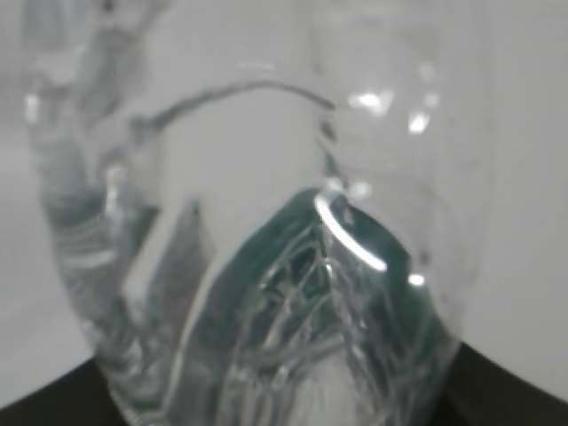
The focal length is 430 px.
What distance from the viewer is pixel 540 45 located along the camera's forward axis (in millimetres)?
357

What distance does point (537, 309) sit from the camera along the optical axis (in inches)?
12.77

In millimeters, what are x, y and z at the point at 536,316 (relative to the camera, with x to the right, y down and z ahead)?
(186, 89, 326)

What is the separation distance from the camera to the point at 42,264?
26.4 cm

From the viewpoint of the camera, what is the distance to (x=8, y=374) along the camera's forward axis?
0.775ft

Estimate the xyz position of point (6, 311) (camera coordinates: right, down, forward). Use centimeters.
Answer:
(-15.1, 6.2, 23.7)

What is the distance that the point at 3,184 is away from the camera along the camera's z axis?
241 mm

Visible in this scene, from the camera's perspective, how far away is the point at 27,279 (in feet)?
0.833

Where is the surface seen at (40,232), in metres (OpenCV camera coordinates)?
(-0.148, 0.022, 0.265)

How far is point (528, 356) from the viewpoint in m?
0.326

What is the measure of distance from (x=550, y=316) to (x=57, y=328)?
0.339 meters

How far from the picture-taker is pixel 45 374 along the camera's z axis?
0.260m

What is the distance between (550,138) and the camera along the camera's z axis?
1.149 feet
